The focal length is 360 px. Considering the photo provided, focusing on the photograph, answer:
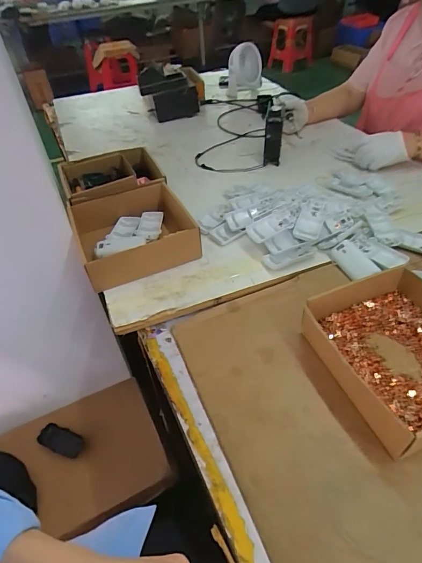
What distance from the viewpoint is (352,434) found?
43.9 centimetres

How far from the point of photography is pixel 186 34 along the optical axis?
2436mm

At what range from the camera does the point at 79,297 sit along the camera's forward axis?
705 mm

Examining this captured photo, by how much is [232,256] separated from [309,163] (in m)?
0.369

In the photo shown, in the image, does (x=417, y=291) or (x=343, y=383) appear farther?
(x=417, y=291)

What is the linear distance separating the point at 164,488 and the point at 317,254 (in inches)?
22.95

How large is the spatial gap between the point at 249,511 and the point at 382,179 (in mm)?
723

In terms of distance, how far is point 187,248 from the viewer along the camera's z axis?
2.047 ft

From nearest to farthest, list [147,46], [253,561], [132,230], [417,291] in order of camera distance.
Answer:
[253,561], [417,291], [132,230], [147,46]

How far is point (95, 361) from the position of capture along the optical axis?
2.746ft

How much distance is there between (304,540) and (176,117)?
101.1 cm

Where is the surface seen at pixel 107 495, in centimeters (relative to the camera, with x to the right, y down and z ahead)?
(-22.1, 45.5, 77.3)

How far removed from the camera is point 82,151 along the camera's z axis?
98.9 centimetres

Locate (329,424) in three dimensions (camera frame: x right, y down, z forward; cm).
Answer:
(14.7, 17.7, 44.9)

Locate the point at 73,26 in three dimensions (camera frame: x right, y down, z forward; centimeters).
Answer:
(-82.1, -151.9, 216.8)

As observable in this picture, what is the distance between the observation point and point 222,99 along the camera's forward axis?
3.769 feet

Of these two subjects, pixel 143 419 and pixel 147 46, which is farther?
pixel 147 46

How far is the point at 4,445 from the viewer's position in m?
0.814

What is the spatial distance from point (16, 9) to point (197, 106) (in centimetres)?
173.7

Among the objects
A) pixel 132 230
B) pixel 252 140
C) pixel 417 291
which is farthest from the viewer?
pixel 252 140

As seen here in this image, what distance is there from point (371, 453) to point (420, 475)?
0.051m

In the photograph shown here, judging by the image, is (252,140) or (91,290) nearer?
(91,290)

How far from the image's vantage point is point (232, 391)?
1.635ft
